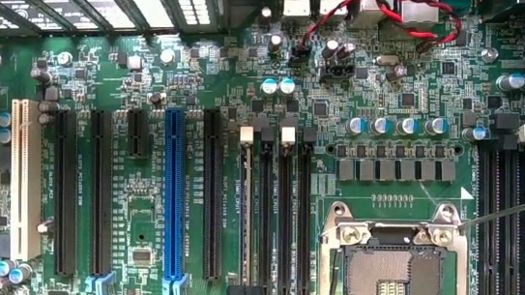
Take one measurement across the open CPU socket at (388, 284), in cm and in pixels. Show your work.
True span: about 7.7 cm
Endpoints: (319, 283), (466, 286)
Apparent span = sqrt((466 - 319)^2 + (286 - 283)^2) = 147 px
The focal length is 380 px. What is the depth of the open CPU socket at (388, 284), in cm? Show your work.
Distance from the camera = focal length * true span / apparent span = 380 * 7.7 / 147 = 19.9 cm
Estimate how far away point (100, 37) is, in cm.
21.3
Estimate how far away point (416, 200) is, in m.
0.200
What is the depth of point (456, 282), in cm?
19.8
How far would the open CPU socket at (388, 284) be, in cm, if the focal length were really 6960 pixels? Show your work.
Distance from the camera = focal length * true span / apparent span = 6960 * 7.7 / 147 = 364.6 cm
